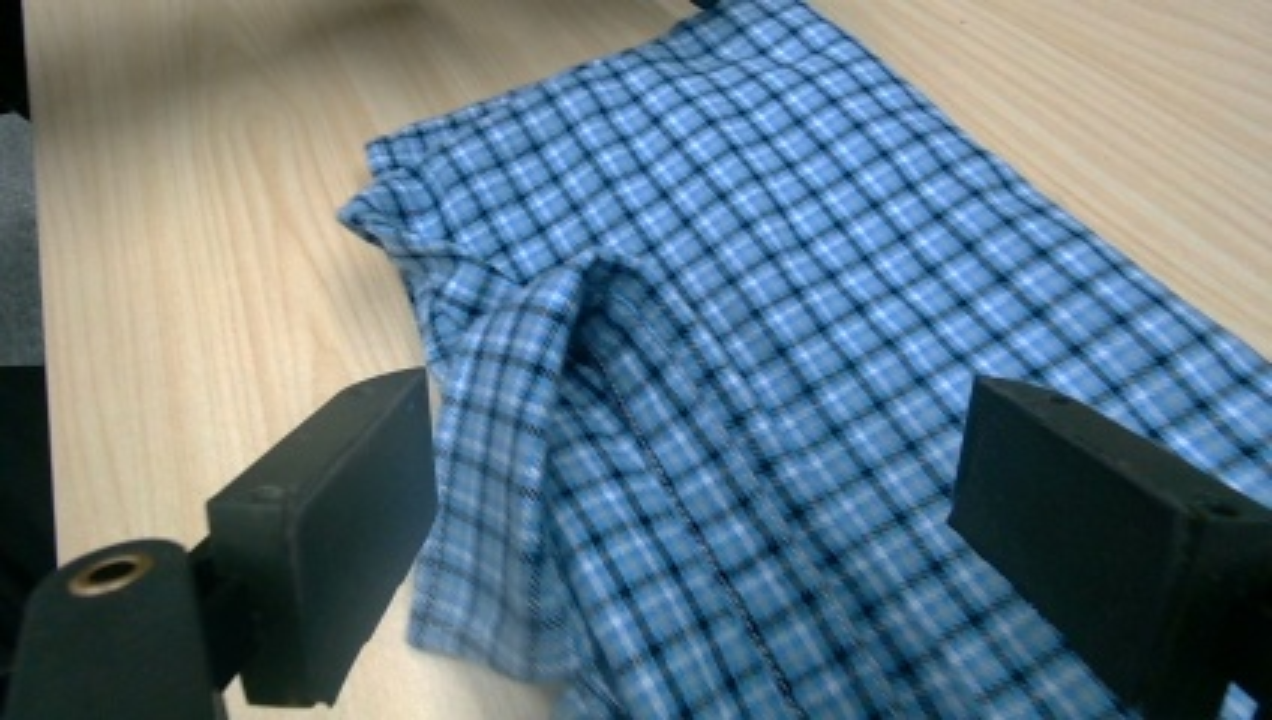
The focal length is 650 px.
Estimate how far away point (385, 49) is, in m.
0.240
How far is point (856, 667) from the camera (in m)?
0.114
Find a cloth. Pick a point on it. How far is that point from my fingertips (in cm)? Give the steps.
Where the fingertips would meet: pixel (685, 409), depth ~ 11.2 cm
Cloth: pixel (727, 262), depth ~ 15.7 cm
Forward = object depth - fingertip depth = 15.7 - 11.2 = 4.5 cm
Right of the fingertips ~ 1.4 cm
Down from the fingertips ~ -3.2 cm
Total distance = sqrt(forward**2 + right**2 + down**2) = sqrt(4.5**2 + 1.4**2 + (-3.2)**2) = 5.7 cm
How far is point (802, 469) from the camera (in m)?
0.125
